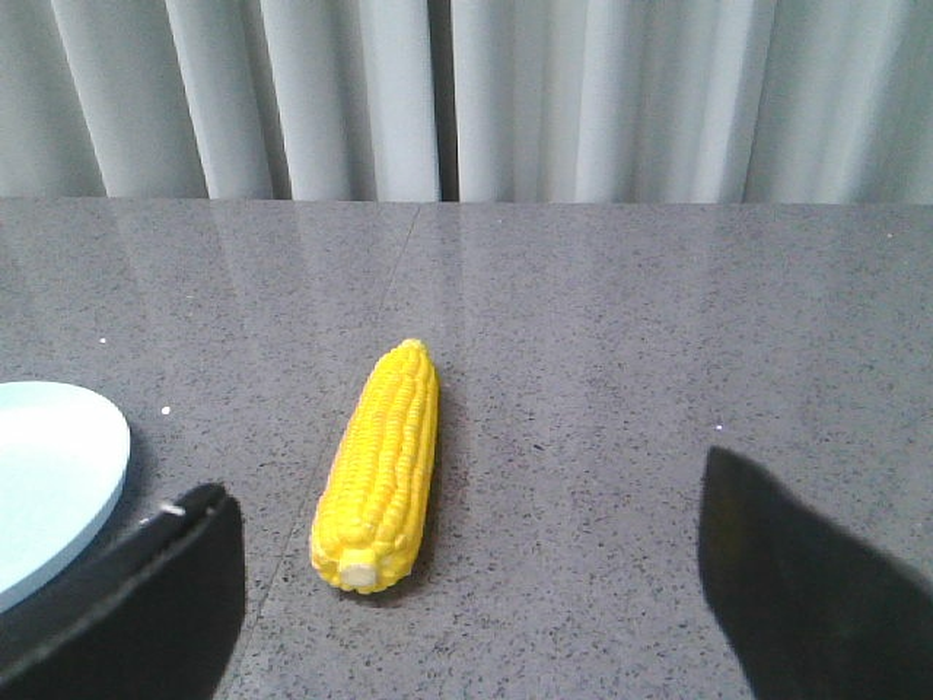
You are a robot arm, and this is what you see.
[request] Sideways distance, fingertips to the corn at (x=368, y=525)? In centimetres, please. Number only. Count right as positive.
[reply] -4.4
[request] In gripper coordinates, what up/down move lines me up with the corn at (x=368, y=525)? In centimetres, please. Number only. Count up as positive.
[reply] -11.3
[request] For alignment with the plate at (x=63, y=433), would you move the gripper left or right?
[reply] left
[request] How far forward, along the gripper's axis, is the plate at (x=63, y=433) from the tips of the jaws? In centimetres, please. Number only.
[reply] 27.5
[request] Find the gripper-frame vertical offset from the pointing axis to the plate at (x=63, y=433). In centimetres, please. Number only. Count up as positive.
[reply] -13.2
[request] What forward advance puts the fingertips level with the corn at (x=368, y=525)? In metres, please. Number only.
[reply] 0.159
